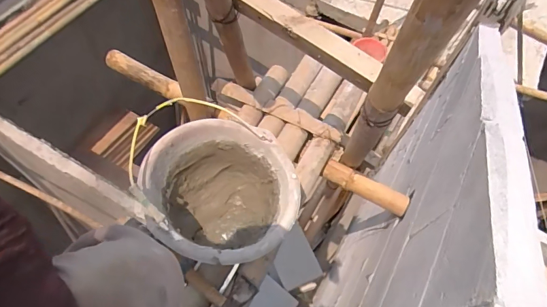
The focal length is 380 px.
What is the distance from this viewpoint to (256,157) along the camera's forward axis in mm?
794

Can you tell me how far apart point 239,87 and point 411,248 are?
0.59 meters

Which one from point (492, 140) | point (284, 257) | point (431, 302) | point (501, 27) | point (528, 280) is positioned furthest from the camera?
point (284, 257)

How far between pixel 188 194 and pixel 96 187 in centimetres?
164.9

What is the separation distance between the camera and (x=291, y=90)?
1087mm

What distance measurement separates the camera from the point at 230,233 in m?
0.81

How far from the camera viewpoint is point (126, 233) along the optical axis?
1.324ft

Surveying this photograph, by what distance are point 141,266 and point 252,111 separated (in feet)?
2.35

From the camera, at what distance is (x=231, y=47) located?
2.827ft

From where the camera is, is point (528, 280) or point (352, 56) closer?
point (528, 280)

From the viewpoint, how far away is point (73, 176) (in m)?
2.26

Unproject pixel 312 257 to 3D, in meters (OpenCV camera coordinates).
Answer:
(0.189, 0.503, 1.849)

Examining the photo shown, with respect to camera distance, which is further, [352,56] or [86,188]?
[86,188]

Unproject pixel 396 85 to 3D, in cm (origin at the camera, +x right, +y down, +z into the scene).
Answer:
(16.4, -9.0, 51.2)

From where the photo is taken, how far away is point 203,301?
2.512ft

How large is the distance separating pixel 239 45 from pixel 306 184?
365 mm

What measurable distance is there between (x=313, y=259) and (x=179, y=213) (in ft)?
3.78

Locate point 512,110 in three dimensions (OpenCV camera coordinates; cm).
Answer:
(49.3, -8.9, 79.1)

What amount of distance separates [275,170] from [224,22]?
1.004 feet

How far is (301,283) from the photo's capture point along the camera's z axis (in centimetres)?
178.2

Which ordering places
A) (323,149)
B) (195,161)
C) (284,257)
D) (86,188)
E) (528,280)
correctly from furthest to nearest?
(86,188) → (284,257) → (323,149) → (195,161) → (528,280)

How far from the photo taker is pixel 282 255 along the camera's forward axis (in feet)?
5.91

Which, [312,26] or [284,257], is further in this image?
[284,257]
